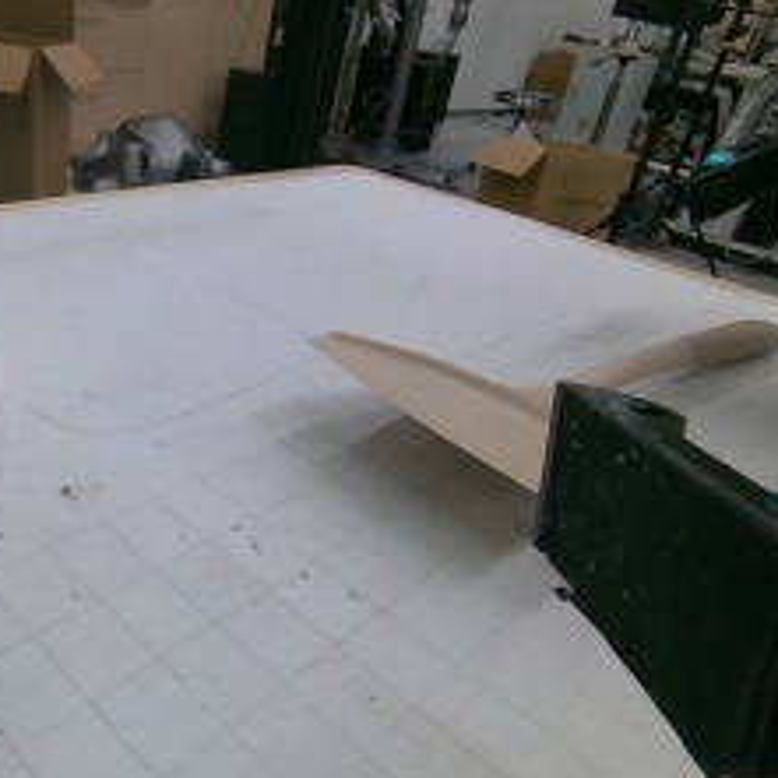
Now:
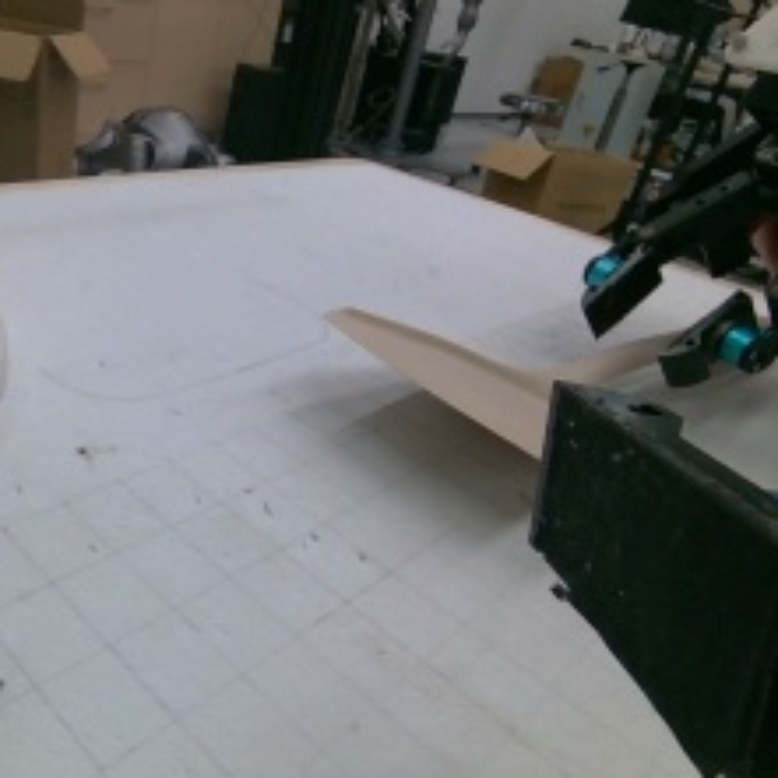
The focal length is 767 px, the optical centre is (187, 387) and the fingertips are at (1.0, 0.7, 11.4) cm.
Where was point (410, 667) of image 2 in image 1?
[402, 714]
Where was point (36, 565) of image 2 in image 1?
[17, 616]
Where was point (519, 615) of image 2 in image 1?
[515, 653]
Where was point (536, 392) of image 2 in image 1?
[531, 410]
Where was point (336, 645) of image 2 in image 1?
[325, 693]
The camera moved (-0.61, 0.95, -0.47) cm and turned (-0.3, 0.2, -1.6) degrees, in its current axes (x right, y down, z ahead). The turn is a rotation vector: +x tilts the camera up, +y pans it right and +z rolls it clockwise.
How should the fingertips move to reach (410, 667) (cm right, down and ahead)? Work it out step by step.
Same point in image 1: (402, 714)
Lens distortion: small
Without the rotation = (402, 714) rotated by (0.3, -0.2, 1.6) degrees = (390, 715)
Shift in y = 715 - 667 = 48 px
Pixels from centre = 715 - 387 = 328 px
Depth = (focal length × move down - pixels from centre × move ahead) / shift = (767 × 0.95 - 328 × (-0.47)) / 48 = (728.65 - (-154.16)) / 48 = 882.81 / 48 = 18.4 cm
Right of the camera = (x - centre x) × depth / focal length = (410 - 187) × 18.4 / 767 = 5.3 cm
Down from the camera = (y - centre y) × depth / focal length = (667 - 387) × 18.4 / 767 = 6.7 cm
From the fingertips = (right, down, depth) - fingertips = (5.3, 6.7, 18.4) - (1.0, 0.7, 11.4) = (4.3, 6.0, 7.0) cm
Is that point where the fingertips would close? no
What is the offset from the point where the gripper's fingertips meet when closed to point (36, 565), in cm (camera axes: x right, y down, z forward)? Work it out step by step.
Same point in image 1: (17, 616)
Lens distortion: small
Without the rotation = (17, 616) rotated by (0.3, -0.2, 1.6) degrees = (8, 607)
Shift in y = 607 - 565 = 42 px
Pixels from centre = 607 - 387 = 220 px
Depth = (focal length × move down - pixels from centre × move ahead) / shift = (767 × 0.95 - 220 × (-0.47)) / 42 = (728.65 - (-103.4)) / 42 = 832.05 / 42 = 19.8 cm
Right of the camera = (x - centre x) × depth / focal length = (36 - 187) × 19.8 / 767 = -3.9 cm
Down from the camera = (y - centre y) × depth / focal length = (565 - 387) × 19.8 / 767 = 4.6 cm
From the fingertips = (right, down, depth) - fingertips = (-3.9, 4.6, 19.8) - (1.0, 0.7, 11.4) = (-4.9, 3.9, 8.4) cm
Is that point where the fingertips would close? no
